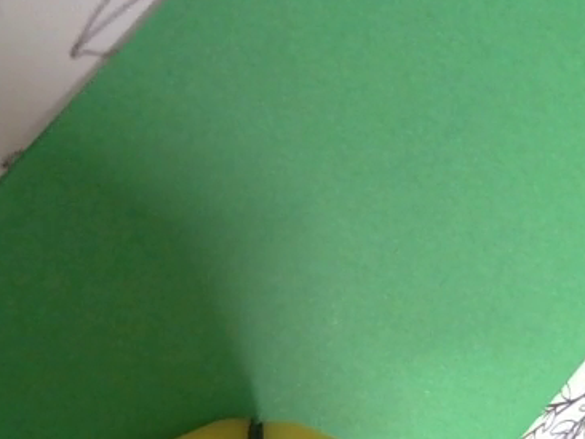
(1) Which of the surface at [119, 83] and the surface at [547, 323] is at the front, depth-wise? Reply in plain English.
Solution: the surface at [119, 83]
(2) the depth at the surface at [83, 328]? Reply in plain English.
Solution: Estimated at 3.0 inches.
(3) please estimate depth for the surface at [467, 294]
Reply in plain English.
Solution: About 4.3 inches.
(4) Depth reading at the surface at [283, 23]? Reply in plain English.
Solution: 3.1 inches or so.
